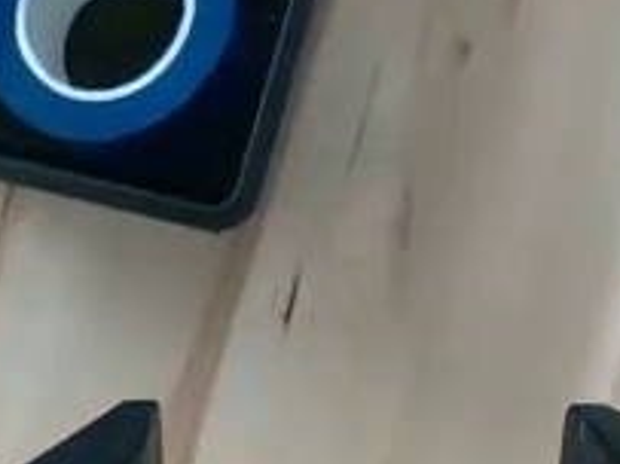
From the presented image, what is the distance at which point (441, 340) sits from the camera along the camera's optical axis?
0.231 m

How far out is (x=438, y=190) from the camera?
9.39 inches

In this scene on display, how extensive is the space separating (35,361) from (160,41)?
87 mm

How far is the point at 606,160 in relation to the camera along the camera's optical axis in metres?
0.234

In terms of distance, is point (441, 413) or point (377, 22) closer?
point (441, 413)

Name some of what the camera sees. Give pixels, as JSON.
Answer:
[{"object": "black bin", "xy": [209, 196]}]

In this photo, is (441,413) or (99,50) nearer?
(441,413)

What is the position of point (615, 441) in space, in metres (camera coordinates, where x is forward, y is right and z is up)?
(0.094, 0.029, -0.020)

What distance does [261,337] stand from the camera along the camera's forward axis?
237mm

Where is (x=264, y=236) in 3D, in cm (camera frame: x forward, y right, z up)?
(24.2, -1.1, -0.1)

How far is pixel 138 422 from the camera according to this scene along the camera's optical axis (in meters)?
0.100

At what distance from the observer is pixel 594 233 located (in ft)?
0.758

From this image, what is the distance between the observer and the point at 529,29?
0.244 m

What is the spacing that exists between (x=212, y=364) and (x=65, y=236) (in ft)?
0.166

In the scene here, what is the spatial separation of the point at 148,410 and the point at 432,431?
0.134 meters

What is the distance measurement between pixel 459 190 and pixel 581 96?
0.119ft

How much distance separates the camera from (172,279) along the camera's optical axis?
243 mm
